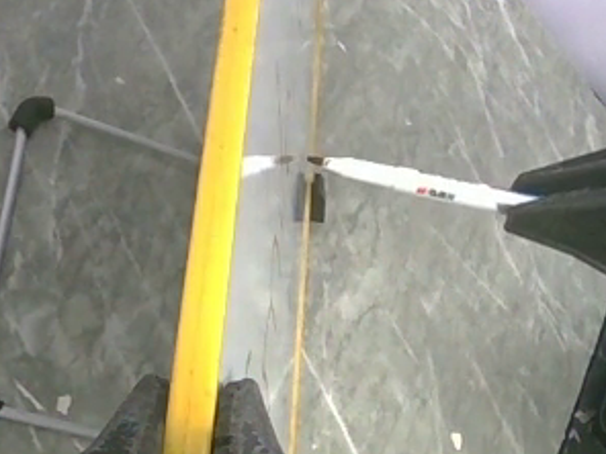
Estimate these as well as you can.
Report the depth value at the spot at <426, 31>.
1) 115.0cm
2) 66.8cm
2) 66.8cm
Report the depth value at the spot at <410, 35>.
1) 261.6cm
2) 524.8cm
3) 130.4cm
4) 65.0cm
4) 65.0cm
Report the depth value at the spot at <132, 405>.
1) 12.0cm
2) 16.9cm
1) 12.0cm
